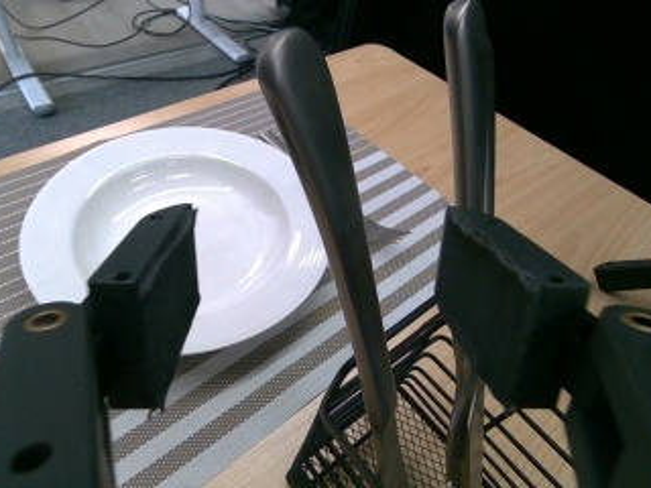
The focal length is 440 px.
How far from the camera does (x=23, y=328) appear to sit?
0.211 feet

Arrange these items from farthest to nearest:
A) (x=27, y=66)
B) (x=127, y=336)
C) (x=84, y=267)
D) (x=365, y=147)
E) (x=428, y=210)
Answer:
1. (x=27, y=66)
2. (x=365, y=147)
3. (x=428, y=210)
4. (x=84, y=267)
5. (x=127, y=336)

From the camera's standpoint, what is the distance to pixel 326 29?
1817 millimetres

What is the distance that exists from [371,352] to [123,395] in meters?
0.07

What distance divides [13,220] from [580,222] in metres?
0.48

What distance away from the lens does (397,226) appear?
0.38 meters

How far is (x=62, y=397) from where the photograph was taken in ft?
0.17

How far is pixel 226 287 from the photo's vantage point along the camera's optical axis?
11.97 inches

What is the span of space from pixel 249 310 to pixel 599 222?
338 mm

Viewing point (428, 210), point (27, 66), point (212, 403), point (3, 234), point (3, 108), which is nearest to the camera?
point (212, 403)

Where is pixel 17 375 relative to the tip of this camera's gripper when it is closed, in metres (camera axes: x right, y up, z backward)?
(-0.037, -0.022, 0.052)

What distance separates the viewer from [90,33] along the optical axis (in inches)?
68.28

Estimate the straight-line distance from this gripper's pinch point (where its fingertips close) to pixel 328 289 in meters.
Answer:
0.22

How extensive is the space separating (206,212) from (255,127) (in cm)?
13.5

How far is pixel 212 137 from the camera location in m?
0.37

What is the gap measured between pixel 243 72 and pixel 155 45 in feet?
1.31

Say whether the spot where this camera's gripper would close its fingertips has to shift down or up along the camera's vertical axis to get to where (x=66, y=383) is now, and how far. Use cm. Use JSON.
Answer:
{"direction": "down", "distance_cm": 2.3}

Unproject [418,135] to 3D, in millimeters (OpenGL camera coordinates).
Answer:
(96, 115, -473)

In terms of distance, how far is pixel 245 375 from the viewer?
27.4 cm

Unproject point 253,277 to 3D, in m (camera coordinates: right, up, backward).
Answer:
(-0.052, -0.024, -0.310)

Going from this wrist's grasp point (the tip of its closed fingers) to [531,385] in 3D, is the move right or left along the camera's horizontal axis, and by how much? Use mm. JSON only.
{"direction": "right", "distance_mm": 40}

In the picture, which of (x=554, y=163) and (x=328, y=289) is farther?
(x=554, y=163)

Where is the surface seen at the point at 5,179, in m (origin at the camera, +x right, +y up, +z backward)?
(-0.267, 0.053, -0.345)

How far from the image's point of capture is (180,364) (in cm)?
27.1

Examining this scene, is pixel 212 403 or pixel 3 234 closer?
pixel 212 403

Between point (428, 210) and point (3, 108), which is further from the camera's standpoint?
point (3, 108)

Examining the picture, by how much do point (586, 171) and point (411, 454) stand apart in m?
0.36
